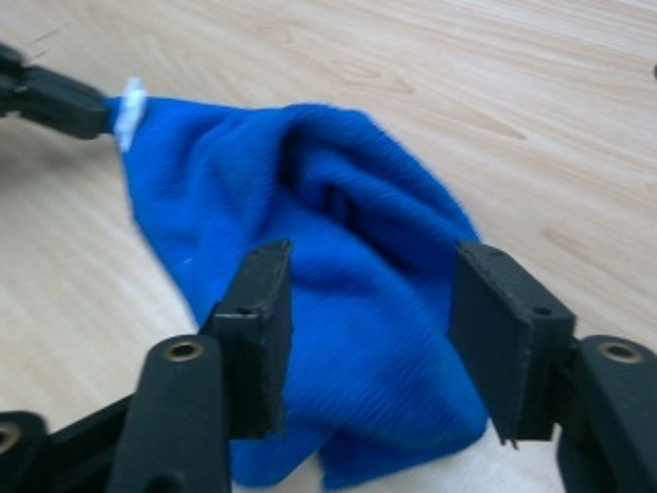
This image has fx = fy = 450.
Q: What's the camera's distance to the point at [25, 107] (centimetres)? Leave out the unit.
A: 22.4
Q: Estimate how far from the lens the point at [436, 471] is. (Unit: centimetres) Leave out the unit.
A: 15.6
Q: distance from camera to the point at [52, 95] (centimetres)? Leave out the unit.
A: 22.5
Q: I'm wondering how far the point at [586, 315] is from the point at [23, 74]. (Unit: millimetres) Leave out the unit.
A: 288
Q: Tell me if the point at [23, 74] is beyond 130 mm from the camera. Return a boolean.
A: true
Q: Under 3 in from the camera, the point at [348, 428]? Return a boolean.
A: false
